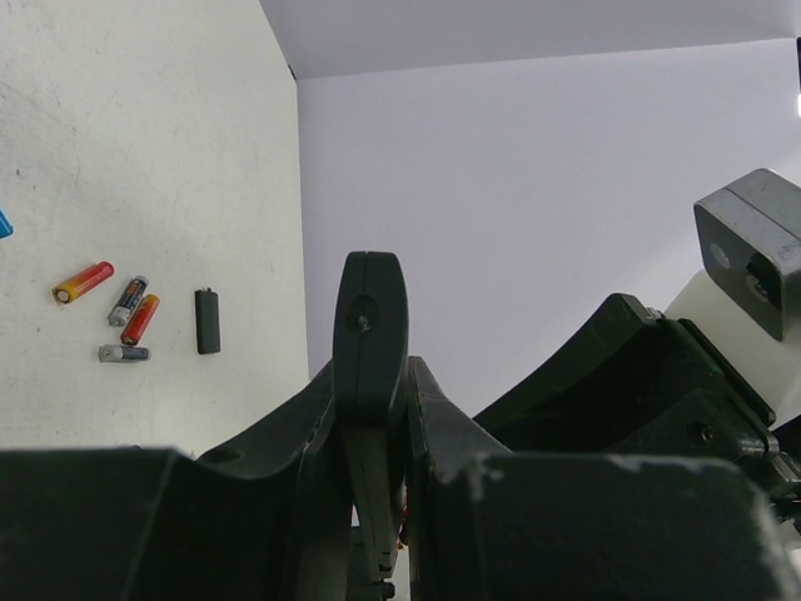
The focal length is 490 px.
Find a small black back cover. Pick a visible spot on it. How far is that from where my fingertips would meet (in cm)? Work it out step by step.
Where the fingertips would meet: at (381, 362), depth: about 14.9 cm
Small black back cover: at (209, 321), depth: about 44.6 cm
Ahead = object depth - fingertip depth = 44.6 - 14.9 = 29.7 cm
Right of the fingertips: about -16.6 cm
Down from the fingertips: about -0.3 cm
Distance = sqrt(ahead^2 + right^2 + down^2) = sqrt(29.7^2 + (-16.6)^2 + (-0.3)^2) = 34.0 cm
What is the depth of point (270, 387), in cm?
62.2
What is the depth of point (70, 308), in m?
0.275
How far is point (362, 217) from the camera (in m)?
0.893
